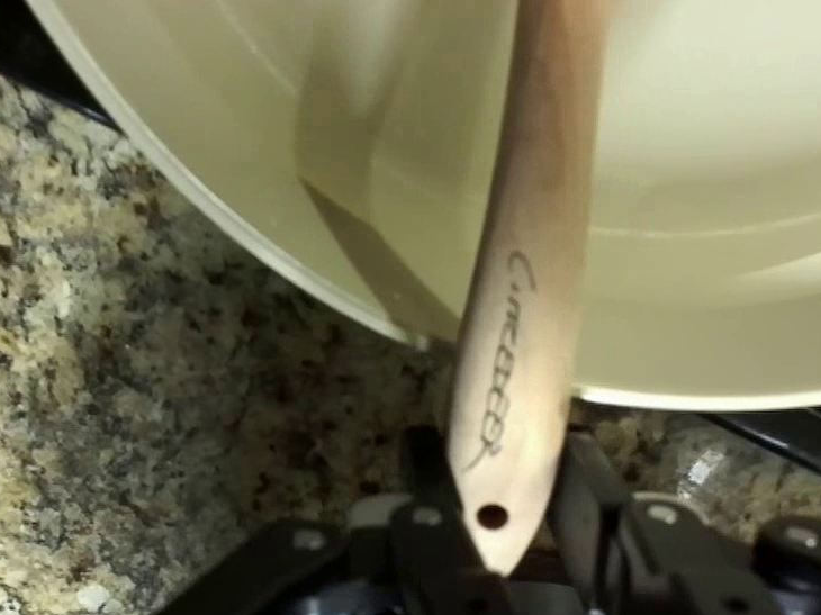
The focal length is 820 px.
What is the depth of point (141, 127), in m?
0.15
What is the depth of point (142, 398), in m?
0.32
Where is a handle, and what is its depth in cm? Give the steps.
Position in the image: (525, 288)
Edges: (472, 276), (580, 290)
Size in the image = sqrt((580 - 472)^2 + (290 - 276)^2) = 109 px
True size: about 1.9 cm
Depth = focal length * true size / size in the image = 820 * 1.9 / 109 = 14.3 cm
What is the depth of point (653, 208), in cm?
19.4
